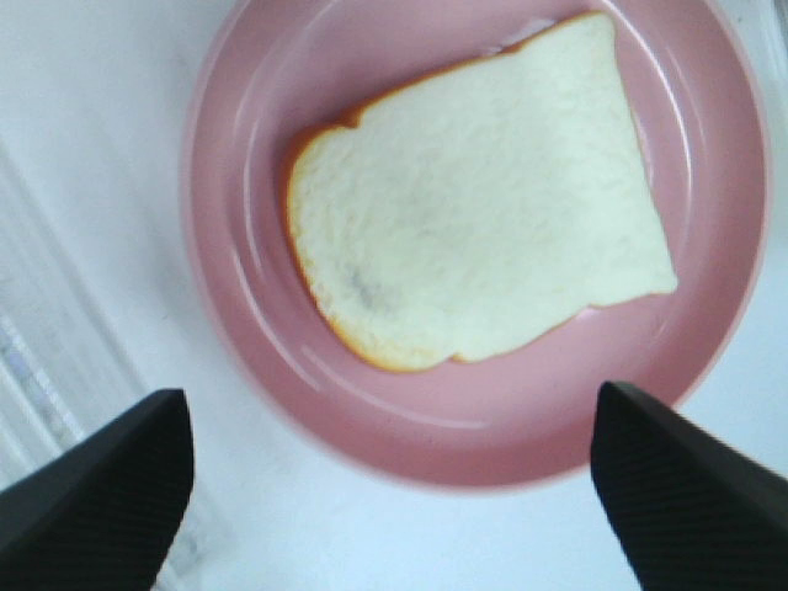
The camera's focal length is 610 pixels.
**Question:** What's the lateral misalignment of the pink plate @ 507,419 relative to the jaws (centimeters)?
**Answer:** The left/right displacement of the pink plate @ 507,419 relative to the tool tip is 4.7 centimeters right.

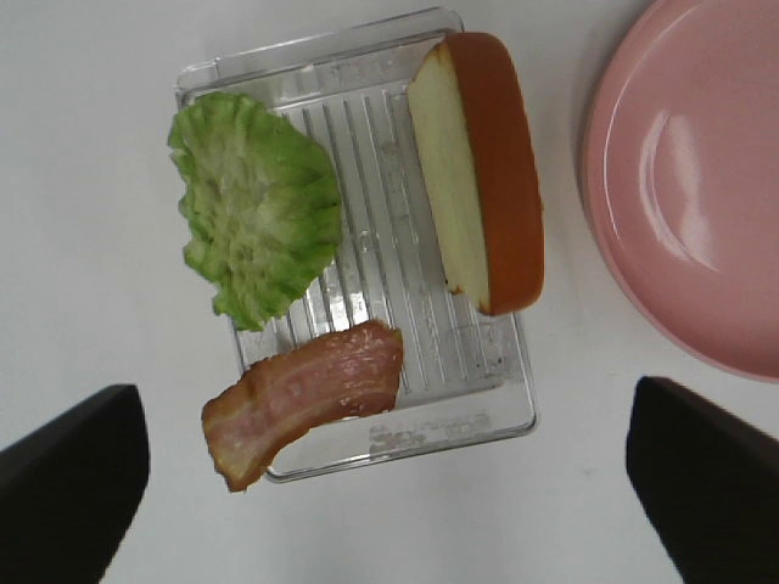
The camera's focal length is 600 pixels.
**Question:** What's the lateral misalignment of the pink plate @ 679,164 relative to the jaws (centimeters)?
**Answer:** The left/right displacement of the pink plate @ 679,164 relative to the tool tip is 15.3 centimeters right.

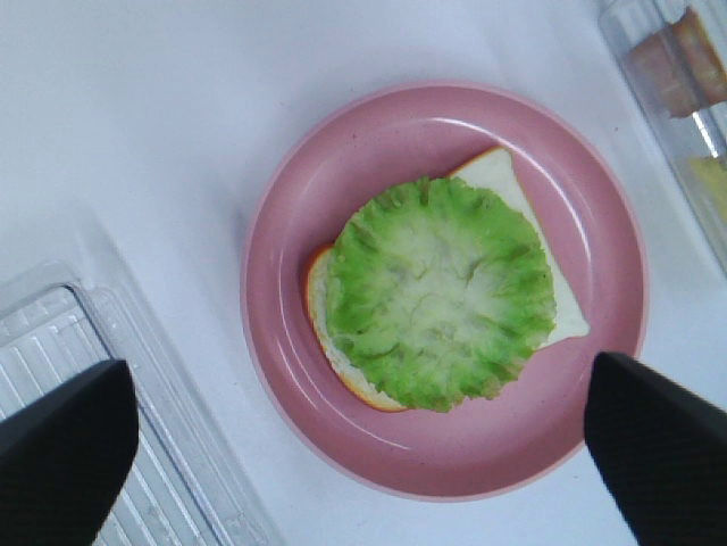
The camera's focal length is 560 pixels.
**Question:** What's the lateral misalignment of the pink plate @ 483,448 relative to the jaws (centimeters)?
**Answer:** The left/right displacement of the pink plate @ 483,448 relative to the tool tip is 6.7 centimeters right.

